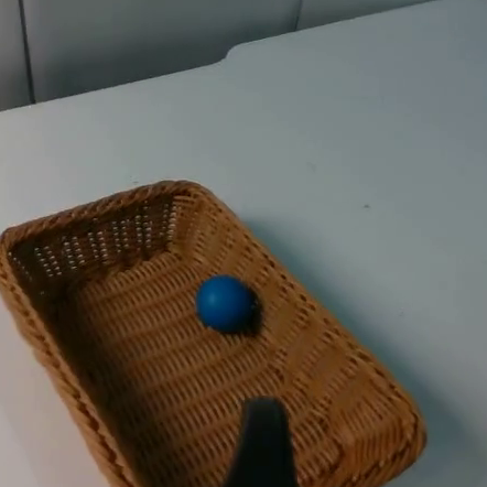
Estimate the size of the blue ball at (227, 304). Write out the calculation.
True span ~ 4.5 cm
Endpoints: (196, 304), (253, 304)
Span in pixels = 253 - 196 = 57 px
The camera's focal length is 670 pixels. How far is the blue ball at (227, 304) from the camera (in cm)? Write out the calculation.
Depth = focal length * true span / span in pixels = 670 * 4.5 / 57 = 52.9 cm
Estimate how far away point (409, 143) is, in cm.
77.7
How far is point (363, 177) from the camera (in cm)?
72.3
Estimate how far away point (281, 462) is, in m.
0.087
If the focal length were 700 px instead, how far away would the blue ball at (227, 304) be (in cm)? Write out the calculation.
Depth = focal length * true span / span in pixels = 700 * 4.5 / 57 = 55.3 cm
